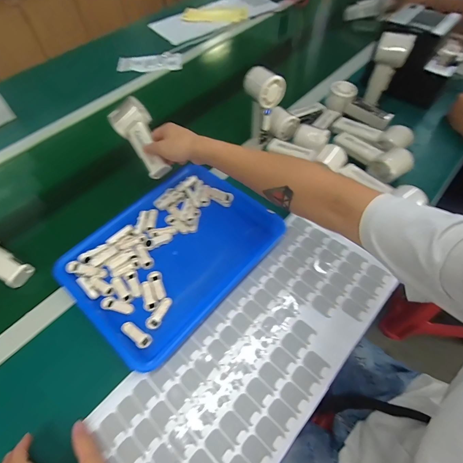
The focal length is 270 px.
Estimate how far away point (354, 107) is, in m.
0.605
